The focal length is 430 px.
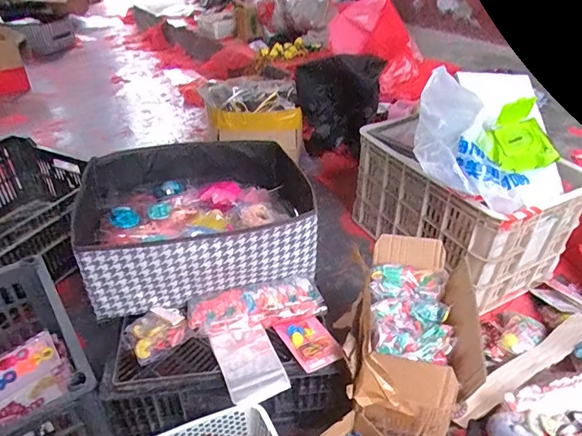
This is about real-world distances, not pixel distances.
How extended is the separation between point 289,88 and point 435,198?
0.723 metres

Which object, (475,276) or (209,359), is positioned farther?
(475,276)

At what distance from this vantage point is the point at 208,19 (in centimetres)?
259.5

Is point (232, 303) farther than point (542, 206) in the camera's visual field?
No

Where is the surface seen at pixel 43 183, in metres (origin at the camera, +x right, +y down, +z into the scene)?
(-0.846, -0.117, 1.476)

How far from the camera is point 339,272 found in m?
1.181

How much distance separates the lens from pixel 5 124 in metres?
2.183

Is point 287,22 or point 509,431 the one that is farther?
point 287,22

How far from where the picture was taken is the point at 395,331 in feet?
2.397

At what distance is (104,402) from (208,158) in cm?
54.5

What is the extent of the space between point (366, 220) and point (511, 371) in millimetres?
573

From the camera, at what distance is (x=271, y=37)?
221.1cm

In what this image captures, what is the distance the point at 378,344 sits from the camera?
70.8 cm

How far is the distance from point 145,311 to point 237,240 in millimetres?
229

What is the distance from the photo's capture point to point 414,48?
1561 mm

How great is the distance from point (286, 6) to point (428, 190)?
1512 mm

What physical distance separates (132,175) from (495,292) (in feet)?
2.925

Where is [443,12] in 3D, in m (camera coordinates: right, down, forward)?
(0.896, -1.205, 2.526)

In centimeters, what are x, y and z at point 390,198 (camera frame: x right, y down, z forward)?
(27.2, -5.4, 117.8)

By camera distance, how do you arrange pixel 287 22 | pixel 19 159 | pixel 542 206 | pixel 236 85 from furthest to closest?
pixel 287 22 → pixel 236 85 → pixel 19 159 → pixel 542 206

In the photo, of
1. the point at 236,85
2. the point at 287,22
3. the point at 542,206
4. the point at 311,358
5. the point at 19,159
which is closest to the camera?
the point at 311,358

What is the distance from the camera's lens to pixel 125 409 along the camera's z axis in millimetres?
688

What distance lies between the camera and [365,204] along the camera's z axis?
127.1cm
